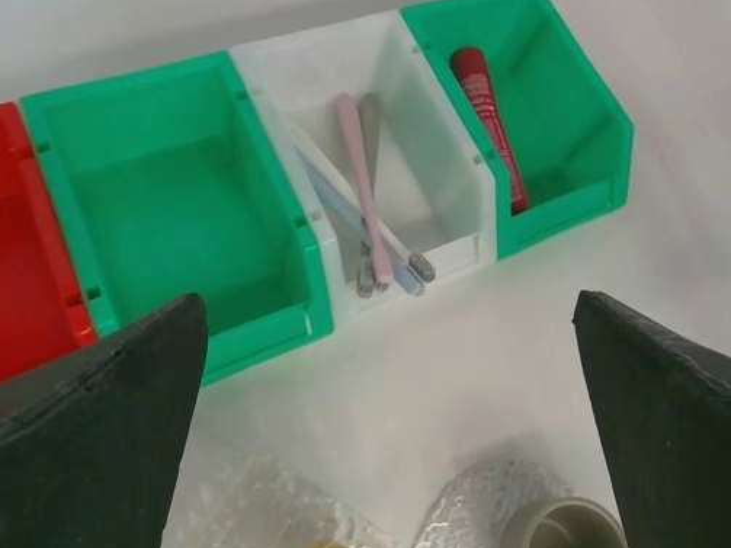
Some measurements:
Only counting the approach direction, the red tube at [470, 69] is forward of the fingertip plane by 32.6 cm.
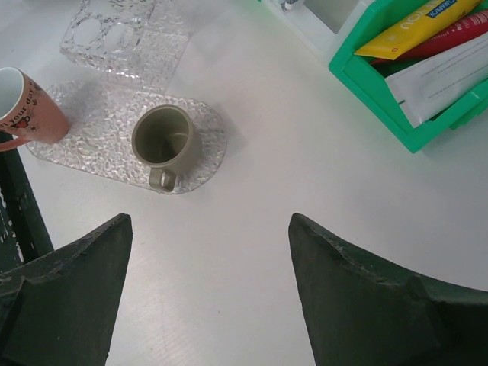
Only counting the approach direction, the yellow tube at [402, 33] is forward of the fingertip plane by 20.2 cm.
